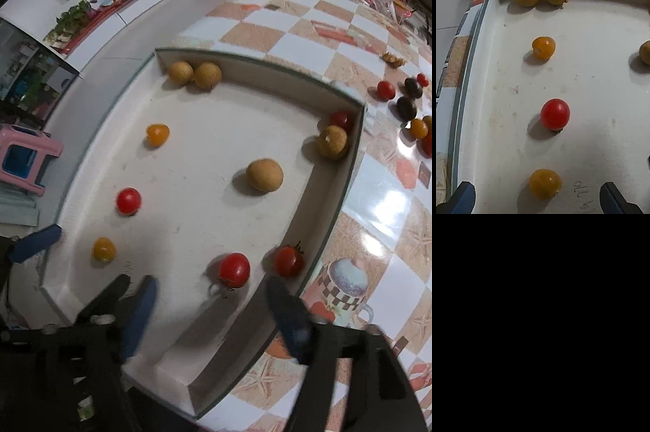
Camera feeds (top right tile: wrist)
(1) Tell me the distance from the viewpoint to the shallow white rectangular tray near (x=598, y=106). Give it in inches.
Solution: 6.1 in
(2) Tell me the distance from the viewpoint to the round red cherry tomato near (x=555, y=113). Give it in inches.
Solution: 5.3 in
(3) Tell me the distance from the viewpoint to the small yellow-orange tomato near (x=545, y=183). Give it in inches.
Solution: 4.8 in
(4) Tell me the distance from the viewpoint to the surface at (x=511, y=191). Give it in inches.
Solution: 5.4 in
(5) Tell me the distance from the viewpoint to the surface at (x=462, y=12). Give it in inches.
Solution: 38.1 in
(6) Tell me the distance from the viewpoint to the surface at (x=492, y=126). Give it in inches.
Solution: 6.1 in
